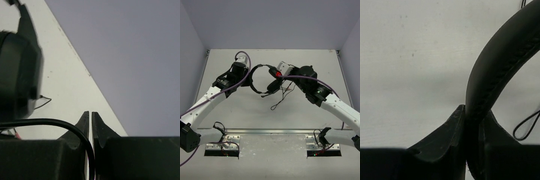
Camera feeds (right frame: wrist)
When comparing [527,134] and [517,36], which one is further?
[527,134]

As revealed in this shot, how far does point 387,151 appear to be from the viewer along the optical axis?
3.7 centimetres

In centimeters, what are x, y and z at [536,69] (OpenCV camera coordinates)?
(15.4, -3.6, 37.5)

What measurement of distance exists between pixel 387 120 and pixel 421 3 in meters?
0.182

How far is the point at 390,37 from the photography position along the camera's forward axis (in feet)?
1.111

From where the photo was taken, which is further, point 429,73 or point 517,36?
point 429,73

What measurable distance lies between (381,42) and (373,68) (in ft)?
0.129

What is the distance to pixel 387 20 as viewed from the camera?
1.104 ft

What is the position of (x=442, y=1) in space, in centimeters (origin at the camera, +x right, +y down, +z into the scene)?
(-1.2, -13.8, 34.6)

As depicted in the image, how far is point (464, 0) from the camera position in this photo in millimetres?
352

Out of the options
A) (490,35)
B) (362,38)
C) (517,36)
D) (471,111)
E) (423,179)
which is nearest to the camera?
(423,179)

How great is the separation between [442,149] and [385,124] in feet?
0.924

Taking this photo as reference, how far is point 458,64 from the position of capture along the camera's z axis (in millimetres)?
355

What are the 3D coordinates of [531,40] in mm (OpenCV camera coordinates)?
(33, -20, 85)

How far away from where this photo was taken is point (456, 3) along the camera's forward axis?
35.0 cm

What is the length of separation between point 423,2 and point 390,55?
0.095 metres

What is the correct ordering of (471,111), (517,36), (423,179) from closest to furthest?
(423,179), (517,36), (471,111)

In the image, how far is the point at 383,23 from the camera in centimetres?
33.6

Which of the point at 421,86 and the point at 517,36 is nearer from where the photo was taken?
the point at 517,36

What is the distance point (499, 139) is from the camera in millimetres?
85

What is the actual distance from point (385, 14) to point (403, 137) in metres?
0.183

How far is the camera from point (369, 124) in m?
0.340
